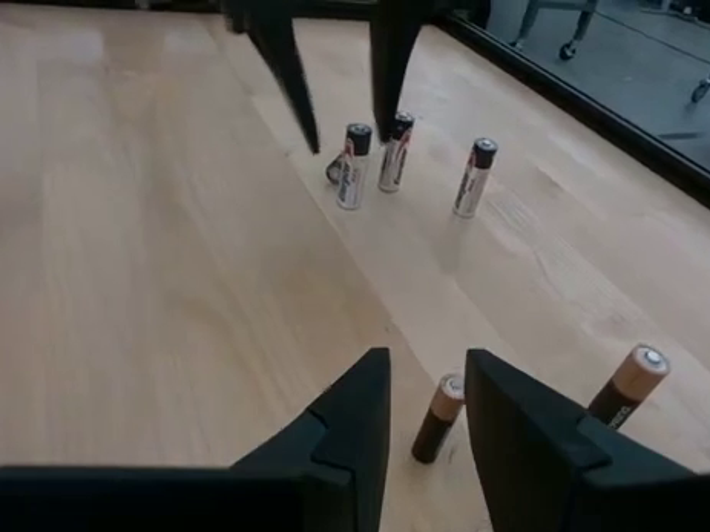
<question>To reach the silvery battery seen at (483, 147) from the image centre, should the gripper move towards or away from the image's right edge?</question>
<answer>Towards.</answer>
<question>Would a depth camera at this viewpoint give the small copper-topped dark battery seen at (450, 393) a greater depth reading than the silvery battery seen at (483, 147)?</question>
<answer>No.</answer>
<question>In a top-to-bottom list of what's in the photo, would the small copper-topped dark battery seen at (450, 393) be placed ahead of the silvery battery seen at (483, 147)?</question>
<answer>No.</answer>
<question>Adding atmospheric haze in post, where far objects fade toward gray, which of the small copper-topped dark battery seen at (450, 393) or the silvery battery seen at (483, 147) would fade more toward gray?</question>
<answer>The silvery battery.</answer>
